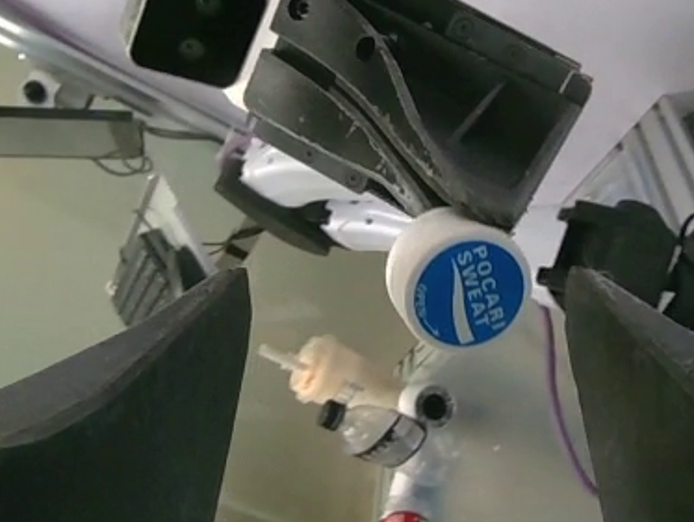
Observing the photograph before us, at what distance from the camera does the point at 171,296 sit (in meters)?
0.81

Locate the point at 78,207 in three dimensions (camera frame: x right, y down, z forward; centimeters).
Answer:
(-36.4, -7.5, 102.1)

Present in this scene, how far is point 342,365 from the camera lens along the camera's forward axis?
34.46 inches

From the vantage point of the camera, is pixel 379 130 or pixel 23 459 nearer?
pixel 23 459

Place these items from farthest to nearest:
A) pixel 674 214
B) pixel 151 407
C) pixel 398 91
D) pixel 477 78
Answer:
pixel 674 214 > pixel 477 78 > pixel 398 91 > pixel 151 407

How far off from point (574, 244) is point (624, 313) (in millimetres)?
383

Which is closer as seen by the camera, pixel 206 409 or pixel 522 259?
pixel 206 409

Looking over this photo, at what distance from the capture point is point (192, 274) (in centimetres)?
77.5

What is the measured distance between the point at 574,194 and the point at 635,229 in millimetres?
384

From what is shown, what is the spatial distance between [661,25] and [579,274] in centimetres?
66.5

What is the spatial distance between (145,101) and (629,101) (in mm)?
534

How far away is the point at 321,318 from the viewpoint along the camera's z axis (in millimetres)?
1022

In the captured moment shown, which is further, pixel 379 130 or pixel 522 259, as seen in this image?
pixel 379 130

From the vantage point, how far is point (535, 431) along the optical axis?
695mm

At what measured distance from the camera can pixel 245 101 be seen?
0.25m

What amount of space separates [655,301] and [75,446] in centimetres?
45.9

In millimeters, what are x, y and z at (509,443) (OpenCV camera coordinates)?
(163, 180, 729)

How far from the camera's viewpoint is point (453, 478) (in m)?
0.80

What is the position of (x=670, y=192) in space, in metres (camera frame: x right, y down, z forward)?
(0.303, -0.064, 0.653)

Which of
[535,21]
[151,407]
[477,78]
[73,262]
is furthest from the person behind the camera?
[73,262]

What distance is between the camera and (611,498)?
0.375ft

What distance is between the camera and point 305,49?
230mm

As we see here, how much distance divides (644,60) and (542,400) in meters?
0.36
